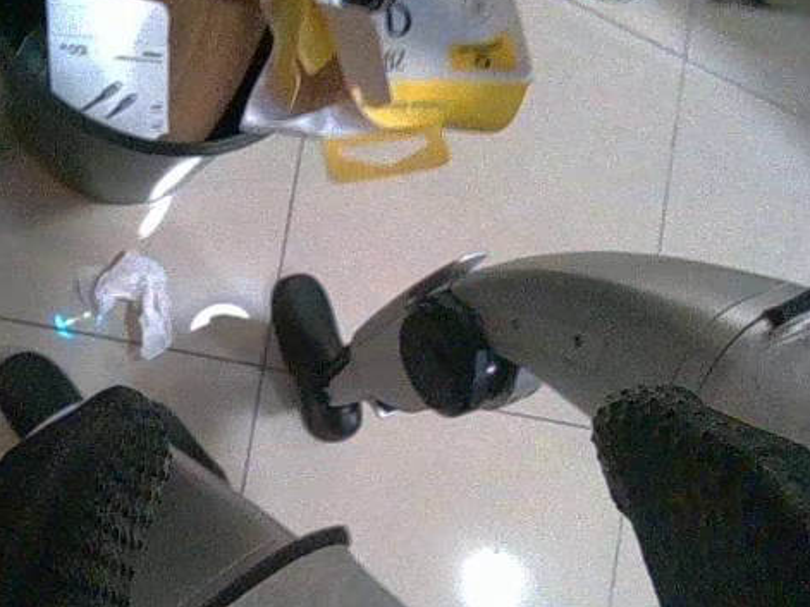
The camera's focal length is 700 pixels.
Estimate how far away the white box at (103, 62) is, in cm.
51.6
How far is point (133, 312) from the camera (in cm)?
64.8
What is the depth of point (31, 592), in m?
0.067
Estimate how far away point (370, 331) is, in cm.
52.4
